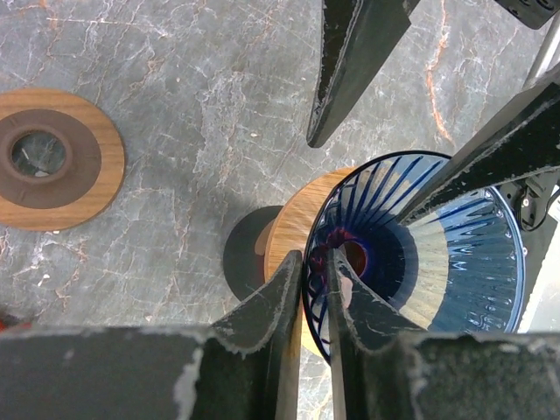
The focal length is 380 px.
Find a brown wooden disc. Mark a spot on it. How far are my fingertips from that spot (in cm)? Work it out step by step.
Where the fingertips would meet: pixel (314, 258), depth ≈ 14.9 cm
Brown wooden disc: pixel (46, 203), depth ≈ 25.5 cm
Ahead = object depth − fingertip depth = 25.5 − 14.9 = 10.6 cm
Right of the fingertips ≈ -18.3 cm
Down from the fingertips ≈ -2.4 cm
Total distance = √(ahead² + right² + down²) = √(10.6² + (-18.3)² + (-2.4)²) = 21.3 cm
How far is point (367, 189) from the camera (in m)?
0.17
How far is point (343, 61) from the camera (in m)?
0.11
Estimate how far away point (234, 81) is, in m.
0.33
